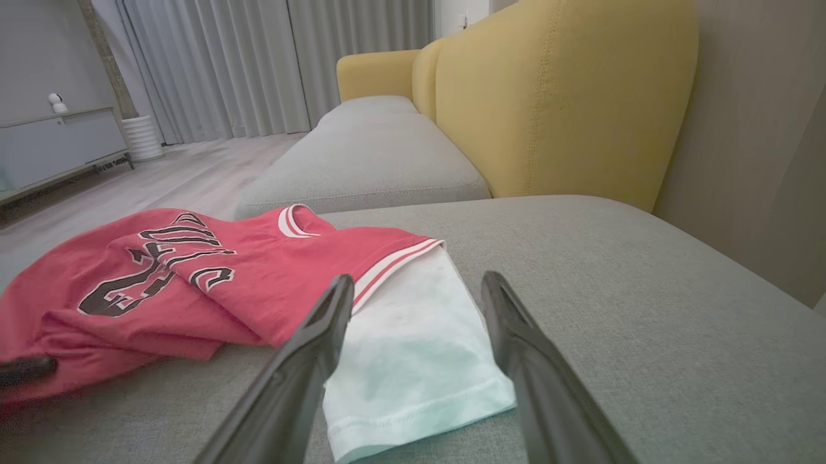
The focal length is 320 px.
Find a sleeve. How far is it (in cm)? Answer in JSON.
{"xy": [413, 361], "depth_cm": 19.2}
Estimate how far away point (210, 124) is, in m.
3.47
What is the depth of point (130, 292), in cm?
24.1
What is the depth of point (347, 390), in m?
0.18
